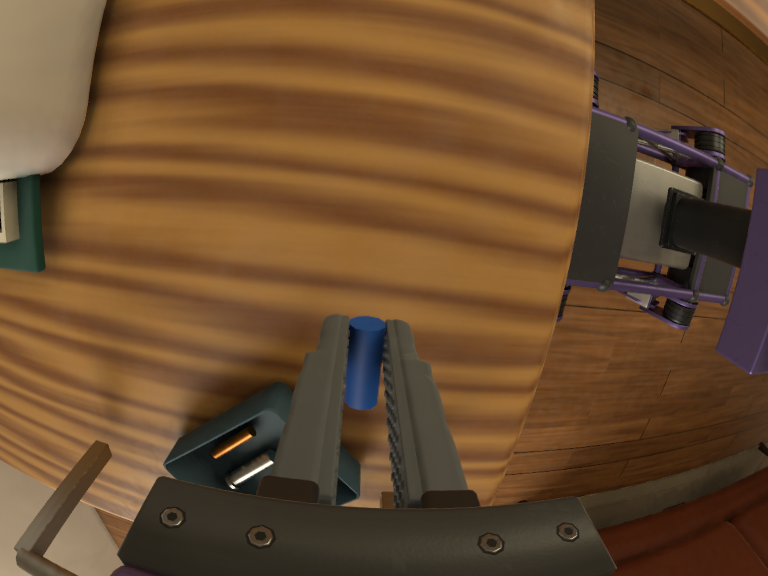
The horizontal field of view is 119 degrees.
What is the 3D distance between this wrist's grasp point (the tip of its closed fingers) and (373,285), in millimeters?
128

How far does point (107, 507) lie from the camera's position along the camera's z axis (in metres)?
0.38

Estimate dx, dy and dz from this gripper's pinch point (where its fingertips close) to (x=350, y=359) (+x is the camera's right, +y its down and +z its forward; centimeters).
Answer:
(-0.6, 1.0, -1.0)

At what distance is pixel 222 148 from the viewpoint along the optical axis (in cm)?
25.5

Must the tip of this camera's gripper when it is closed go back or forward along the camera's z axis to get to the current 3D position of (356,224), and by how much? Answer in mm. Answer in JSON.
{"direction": "forward", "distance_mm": 111}

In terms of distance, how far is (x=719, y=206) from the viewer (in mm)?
438

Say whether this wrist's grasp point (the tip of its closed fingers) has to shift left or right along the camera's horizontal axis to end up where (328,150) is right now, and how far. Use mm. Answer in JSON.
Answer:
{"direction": "left", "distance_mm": 33}

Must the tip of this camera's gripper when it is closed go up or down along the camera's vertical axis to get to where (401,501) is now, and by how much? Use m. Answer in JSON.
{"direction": "down", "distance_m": 0.027}

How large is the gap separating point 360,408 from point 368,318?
0.135 ft

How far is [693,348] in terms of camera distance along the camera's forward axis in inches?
53.23

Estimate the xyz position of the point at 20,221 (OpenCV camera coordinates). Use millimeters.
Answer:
(-334, -61, 219)

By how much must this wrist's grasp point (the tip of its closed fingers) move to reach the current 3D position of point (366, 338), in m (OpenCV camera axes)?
(0.001, 0.000, -0.017)

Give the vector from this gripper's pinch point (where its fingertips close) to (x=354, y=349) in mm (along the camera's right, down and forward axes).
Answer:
(-4, 5, -14)

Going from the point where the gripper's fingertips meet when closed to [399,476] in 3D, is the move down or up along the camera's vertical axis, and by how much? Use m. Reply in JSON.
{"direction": "down", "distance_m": 0.025}

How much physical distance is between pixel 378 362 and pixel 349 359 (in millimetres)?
13

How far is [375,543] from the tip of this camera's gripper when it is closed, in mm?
120

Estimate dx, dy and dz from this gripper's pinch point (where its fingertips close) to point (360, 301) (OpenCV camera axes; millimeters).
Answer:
(-11, -10, 130)

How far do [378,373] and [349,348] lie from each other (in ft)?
0.06

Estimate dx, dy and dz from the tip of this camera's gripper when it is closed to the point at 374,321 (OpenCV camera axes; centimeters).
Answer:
(0.4, -0.6, -0.8)

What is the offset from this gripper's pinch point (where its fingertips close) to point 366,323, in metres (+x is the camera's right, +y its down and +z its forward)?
(0.001, -0.006, -0.011)
